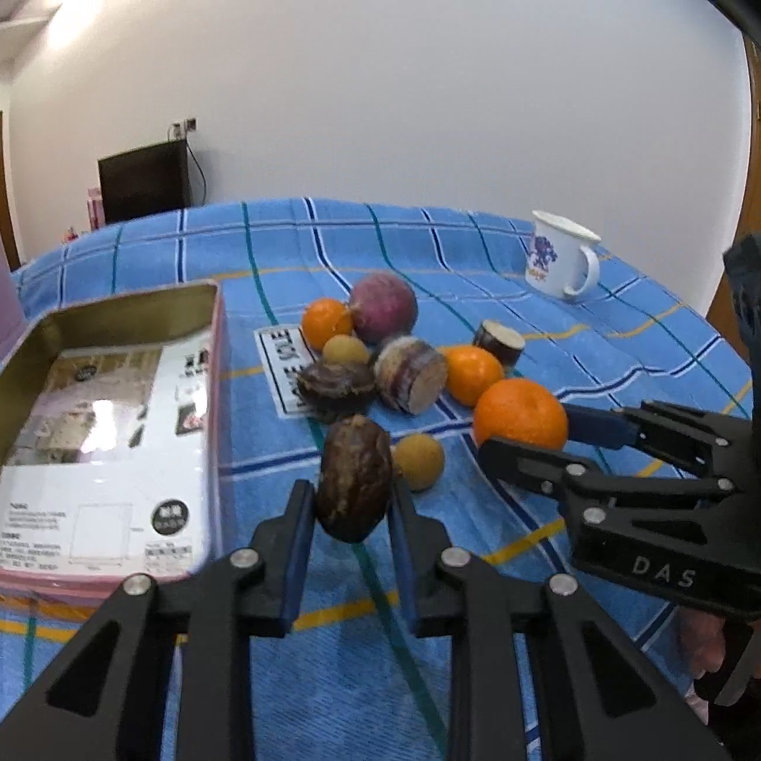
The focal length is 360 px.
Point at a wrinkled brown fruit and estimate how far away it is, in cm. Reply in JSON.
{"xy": [352, 500], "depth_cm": 9.8}
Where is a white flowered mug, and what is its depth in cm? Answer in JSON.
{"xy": [564, 268], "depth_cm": 36.5}
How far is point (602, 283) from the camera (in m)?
0.412
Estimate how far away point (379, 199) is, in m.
1.269
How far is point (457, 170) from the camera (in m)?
1.090
